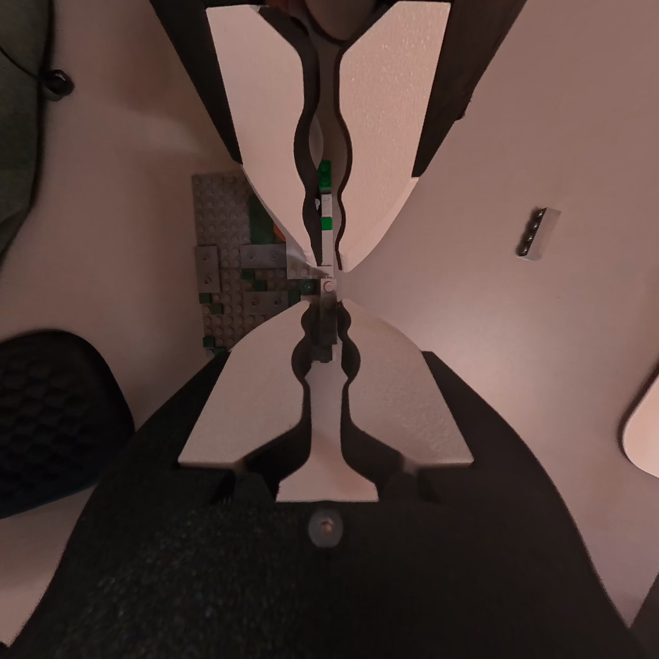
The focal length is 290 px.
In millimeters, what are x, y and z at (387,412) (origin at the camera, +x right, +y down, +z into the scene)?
(15, 21, 75)

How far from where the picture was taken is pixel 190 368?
22.4cm

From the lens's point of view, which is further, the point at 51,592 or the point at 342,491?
the point at 342,491

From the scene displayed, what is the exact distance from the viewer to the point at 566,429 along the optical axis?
0.713ft

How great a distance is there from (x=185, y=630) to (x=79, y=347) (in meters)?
0.25

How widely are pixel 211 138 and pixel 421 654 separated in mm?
252

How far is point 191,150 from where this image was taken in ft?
0.65

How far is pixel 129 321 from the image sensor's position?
220 mm

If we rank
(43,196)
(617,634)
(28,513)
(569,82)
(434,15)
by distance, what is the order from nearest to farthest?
(617,634) → (434,15) → (569,82) → (43,196) → (28,513)

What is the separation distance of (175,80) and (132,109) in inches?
1.42

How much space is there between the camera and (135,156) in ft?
0.66

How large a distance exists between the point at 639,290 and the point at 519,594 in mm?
248

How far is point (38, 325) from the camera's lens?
0.22m

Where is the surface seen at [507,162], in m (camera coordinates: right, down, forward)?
(0.117, -0.110, 0.190)

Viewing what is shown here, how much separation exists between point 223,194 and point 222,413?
0.18 m

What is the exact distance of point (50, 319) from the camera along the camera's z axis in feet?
0.73

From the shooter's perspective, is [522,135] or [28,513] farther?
[28,513]

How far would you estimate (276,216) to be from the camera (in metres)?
0.12

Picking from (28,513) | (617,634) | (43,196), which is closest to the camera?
(617,634)

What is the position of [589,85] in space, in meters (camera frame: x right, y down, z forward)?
(0.163, -0.153, 0.181)

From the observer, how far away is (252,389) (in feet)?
0.27

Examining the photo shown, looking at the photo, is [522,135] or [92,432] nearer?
[522,135]

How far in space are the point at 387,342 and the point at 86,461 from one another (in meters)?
0.25
